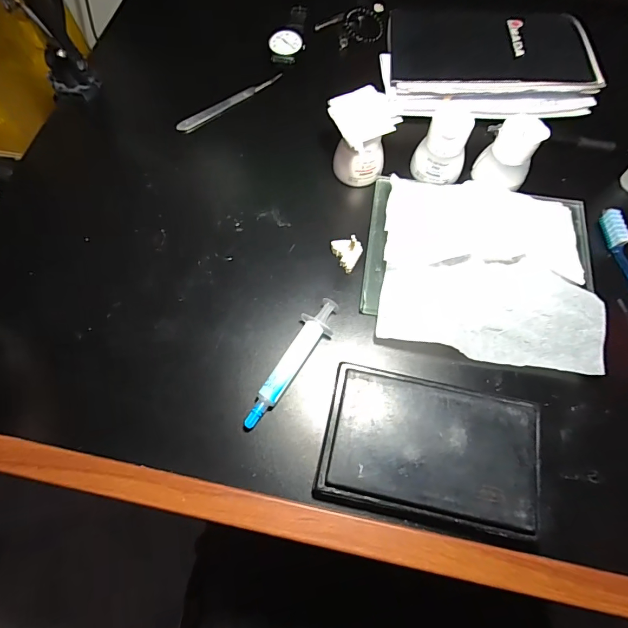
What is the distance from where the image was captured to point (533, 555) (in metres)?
0.280

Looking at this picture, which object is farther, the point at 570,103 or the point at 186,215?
the point at 570,103

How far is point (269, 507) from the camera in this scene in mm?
290

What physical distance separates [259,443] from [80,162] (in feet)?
1.150

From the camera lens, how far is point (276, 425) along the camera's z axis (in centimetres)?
31.9

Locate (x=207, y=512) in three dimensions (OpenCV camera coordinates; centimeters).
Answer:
(-7.5, 14.0, 28.6)

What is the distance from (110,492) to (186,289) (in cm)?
16.9

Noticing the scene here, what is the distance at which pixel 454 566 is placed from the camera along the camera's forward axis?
0.275 metres

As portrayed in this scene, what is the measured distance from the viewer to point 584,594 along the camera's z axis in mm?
269

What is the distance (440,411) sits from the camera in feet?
0.986

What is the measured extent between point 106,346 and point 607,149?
1.730 feet

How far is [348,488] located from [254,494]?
0.069m

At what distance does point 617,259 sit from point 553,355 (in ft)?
0.412

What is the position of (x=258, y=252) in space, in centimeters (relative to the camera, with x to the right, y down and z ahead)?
(-5.2, -5.8, 38.0)

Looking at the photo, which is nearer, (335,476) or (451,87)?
(335,476)

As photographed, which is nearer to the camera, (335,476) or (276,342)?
(335,476)

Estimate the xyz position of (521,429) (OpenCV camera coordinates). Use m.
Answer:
(0.151, 0.084, 0.295)

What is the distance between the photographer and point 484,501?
278 mm

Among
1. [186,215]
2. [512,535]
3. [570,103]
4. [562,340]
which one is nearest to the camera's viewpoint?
[512,535]

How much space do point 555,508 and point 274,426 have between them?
21.5 cm

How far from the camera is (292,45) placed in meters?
0.451

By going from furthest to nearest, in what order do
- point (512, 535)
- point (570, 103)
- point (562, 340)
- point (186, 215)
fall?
point (570, 103)
point (186, 215)
point (562, 340)
point (512, 535)

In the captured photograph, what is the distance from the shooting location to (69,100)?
0.455 meters
